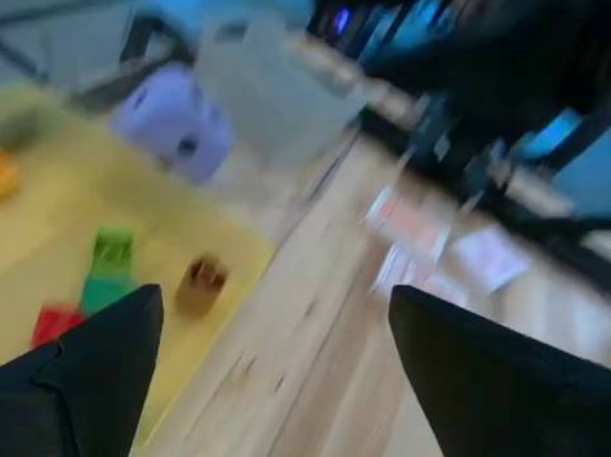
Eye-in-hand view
A person stands across from the camera looking straight at it. To that person, is the purple die seen at (169, 120) on the left or right side of the red block seen at (59, 317)? left
Which vertical edge of the frame is the closest one to the yellow tray seen at (3, 252), left or right? left
If the photo is cropped starting at the upper edge, would the purple die seen at (169, 120) be removed before the red block seen at (59, 317)? yes
Assuming grippers parked at each side edge of the image and the closer one picks things up, will the right gripper pick up the green block seen at (111, 264)? no
If a sideways scanning beam hits the purple die seen at (169, 120) after the red block seen at (59, 317), is it travelling toward the left or right? right
To get the green block seen at (111, 264) out of the picture by the shortest sideways route, do I slide it right or left? left
